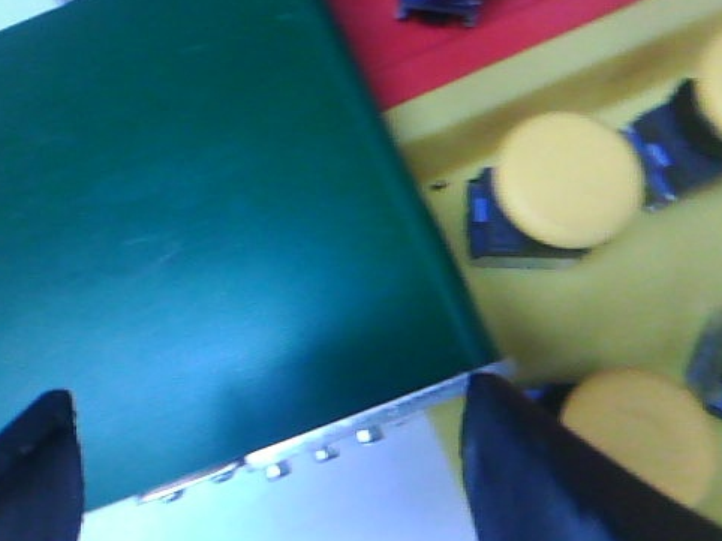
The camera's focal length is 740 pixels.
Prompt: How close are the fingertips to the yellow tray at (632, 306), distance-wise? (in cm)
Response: 20.1

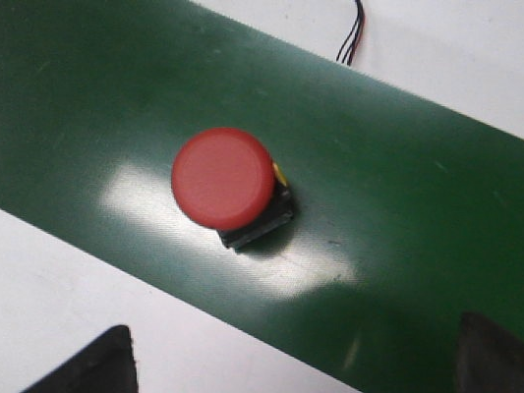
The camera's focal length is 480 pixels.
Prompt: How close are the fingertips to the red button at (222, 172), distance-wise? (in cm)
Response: 7.9

